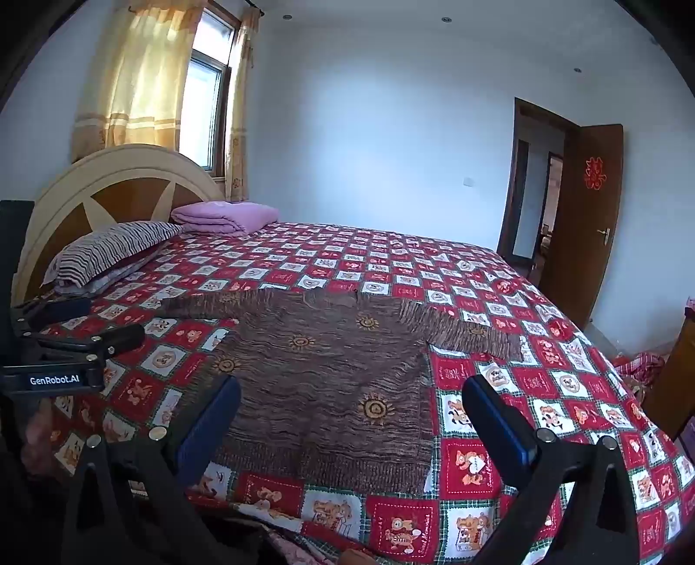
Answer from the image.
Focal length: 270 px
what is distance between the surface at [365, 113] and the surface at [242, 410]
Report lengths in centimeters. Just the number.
224.5
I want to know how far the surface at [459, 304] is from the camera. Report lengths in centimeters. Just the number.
72.6
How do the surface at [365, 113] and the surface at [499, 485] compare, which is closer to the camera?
surface at [499, 485]
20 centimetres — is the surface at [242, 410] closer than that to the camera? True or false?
false
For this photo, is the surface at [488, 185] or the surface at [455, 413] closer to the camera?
surface at [455, 413]
